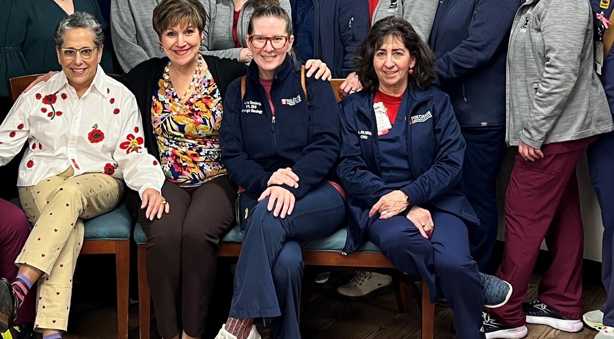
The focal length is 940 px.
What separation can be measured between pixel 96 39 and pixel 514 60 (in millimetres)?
1438

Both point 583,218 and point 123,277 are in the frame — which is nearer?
point 123,277

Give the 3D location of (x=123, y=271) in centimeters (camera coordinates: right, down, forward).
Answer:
(-63, 35, 318)

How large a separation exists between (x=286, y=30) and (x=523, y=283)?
127 cm

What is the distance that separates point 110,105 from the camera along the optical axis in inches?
129

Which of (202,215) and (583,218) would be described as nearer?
(202,215)

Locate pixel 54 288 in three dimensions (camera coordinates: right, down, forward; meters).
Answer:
(-0.83, 0.39, 3.05)

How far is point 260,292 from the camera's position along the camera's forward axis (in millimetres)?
2928

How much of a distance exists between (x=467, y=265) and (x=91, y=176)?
4.24 feet

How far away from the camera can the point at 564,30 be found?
10.3ft

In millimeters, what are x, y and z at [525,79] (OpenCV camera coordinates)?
(740, -306, 3266)

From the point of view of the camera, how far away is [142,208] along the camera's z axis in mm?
3138

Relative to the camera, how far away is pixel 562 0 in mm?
3169

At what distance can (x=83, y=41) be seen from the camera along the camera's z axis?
3.17m

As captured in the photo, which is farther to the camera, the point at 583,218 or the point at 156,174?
the point at 583,218

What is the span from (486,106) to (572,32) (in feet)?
1.32

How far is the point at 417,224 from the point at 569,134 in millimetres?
622

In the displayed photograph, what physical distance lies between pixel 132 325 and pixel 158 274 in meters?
0.52

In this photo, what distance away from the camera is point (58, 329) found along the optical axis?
3.05 m

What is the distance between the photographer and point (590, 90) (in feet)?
10.6

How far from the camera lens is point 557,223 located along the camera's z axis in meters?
3.57
